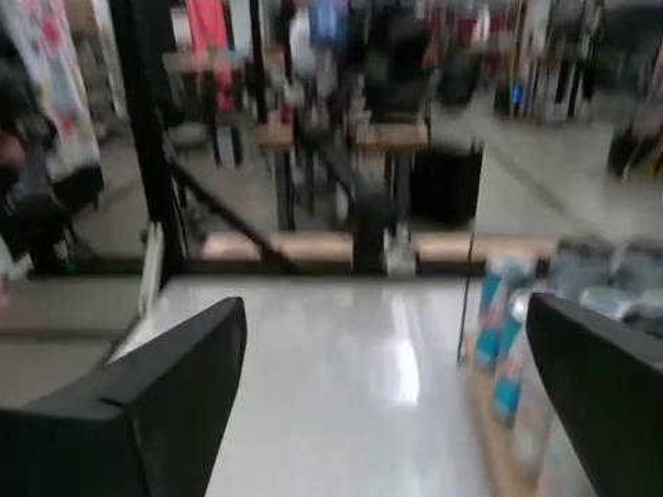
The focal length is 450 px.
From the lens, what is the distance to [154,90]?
69.8 centimetres

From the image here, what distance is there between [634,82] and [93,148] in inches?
195.90

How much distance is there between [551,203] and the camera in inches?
135.58

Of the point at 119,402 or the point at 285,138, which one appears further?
the point at 285,138

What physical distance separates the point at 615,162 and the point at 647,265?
420.8cm

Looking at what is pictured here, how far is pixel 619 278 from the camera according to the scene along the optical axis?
1.452 feet

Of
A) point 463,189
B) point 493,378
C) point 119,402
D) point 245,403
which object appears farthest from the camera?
point 463,189

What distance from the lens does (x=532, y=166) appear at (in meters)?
4.23

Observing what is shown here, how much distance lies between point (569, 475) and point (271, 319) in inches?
19.54

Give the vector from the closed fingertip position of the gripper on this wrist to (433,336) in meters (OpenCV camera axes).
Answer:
(0.138, 0.112, 0.549)

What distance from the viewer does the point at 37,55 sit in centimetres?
290.8

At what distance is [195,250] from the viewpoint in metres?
0.88

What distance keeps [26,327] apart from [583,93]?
5114 mm

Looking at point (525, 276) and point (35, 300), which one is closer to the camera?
point (525, 276)

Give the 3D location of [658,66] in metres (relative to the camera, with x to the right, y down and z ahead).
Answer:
(2.857, -1.587, 3.771)

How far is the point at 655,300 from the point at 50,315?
263.6 centimetres

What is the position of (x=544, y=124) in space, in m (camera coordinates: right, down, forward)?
(2.355, -1.363, 4.823)

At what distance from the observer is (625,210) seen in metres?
3.35

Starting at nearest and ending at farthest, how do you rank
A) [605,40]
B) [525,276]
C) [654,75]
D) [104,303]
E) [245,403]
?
1. [525,276]
2. [245,403]
3. [104,303]
4. [654,75]
5. [605,40]

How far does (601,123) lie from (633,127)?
1018 mm

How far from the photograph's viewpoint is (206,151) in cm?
265.6

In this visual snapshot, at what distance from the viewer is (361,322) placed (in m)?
0.70

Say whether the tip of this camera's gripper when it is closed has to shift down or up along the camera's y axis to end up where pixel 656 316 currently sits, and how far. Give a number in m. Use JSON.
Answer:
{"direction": "down", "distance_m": 0.037}

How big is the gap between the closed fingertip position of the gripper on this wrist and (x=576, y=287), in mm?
398

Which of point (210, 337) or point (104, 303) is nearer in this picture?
point (210, 337)

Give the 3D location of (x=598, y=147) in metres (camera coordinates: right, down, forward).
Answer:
(2.859, -1.085, 4.652)

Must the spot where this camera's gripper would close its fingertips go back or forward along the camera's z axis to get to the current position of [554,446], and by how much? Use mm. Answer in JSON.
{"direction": "forward", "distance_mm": 185}
